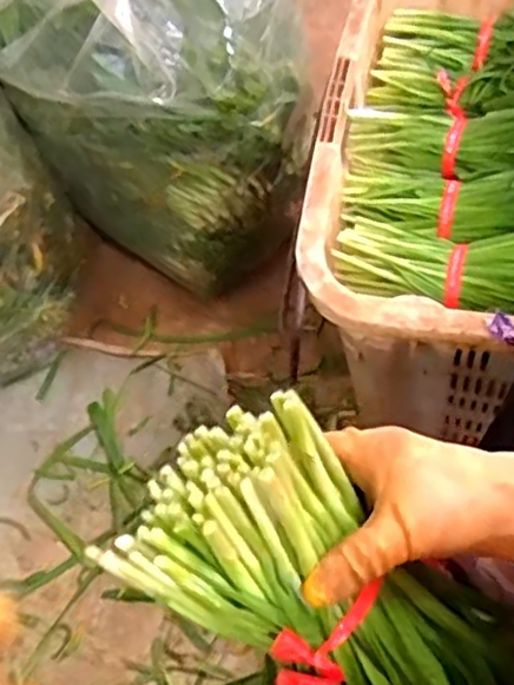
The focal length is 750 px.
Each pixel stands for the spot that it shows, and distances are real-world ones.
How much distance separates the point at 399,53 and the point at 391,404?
368mm

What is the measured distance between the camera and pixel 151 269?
41.43 inches

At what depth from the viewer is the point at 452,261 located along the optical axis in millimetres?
612

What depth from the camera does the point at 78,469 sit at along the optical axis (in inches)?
36.64

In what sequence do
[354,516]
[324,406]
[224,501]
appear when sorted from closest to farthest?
1. [224,501]
2. [354,516]
3. [324,406]

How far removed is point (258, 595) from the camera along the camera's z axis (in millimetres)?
351

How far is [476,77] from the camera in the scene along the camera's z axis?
72.3cm

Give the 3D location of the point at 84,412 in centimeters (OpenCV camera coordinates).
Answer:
(-21.1, 8.9, 97.8)

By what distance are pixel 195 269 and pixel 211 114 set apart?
0.792 ft

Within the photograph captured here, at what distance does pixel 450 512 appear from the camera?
14.09 inches

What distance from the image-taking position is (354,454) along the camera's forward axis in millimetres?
388

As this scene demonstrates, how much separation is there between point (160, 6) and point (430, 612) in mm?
629

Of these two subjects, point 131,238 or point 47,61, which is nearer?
point 47,61

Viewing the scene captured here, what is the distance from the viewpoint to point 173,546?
1.117 ft

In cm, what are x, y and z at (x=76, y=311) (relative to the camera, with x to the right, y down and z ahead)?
(-23.1, -3.9, 102.5)

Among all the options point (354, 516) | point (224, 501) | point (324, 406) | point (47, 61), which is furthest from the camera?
point (324, 406)

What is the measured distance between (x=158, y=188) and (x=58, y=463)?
0.353m

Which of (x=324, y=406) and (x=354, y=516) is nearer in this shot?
(x=354, y=516)

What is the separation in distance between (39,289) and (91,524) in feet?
0.936

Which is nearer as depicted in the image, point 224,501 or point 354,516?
point 224,501

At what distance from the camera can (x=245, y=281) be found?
108.2 centimetres

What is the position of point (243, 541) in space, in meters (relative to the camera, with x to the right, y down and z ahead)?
(-0.005, 0.091, 0.344)

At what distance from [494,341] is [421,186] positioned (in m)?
0.195
